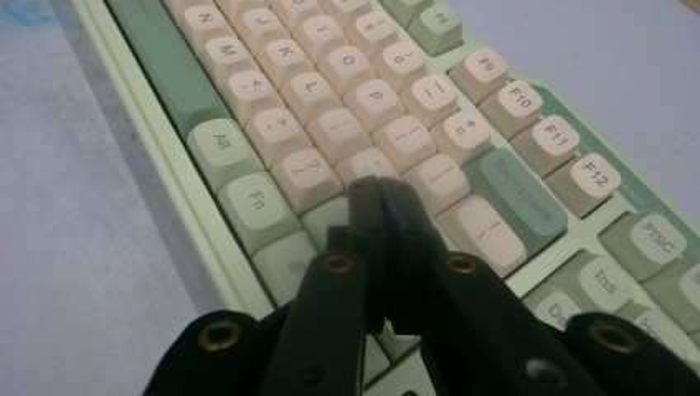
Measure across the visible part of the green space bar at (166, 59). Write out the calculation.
Real size ≈ 1.7 cm
Edge pixels: (146, 72), (187, 47)
Size in pixels = √((187 - 146)² + (72 - 47)²) = 48 px
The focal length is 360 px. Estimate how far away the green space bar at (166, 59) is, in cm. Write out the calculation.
Distance = focal length × real size / size in pixels = 360 × 1.7 / 48 = 12.8 cm
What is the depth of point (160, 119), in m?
0.121
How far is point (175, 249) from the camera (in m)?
0.123
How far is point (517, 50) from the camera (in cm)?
21.3
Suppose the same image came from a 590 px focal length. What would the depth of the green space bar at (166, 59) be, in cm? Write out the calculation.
Distance = focal length × real size / size in pixels = 590 × 1.7 / 48 = 20.9 cm
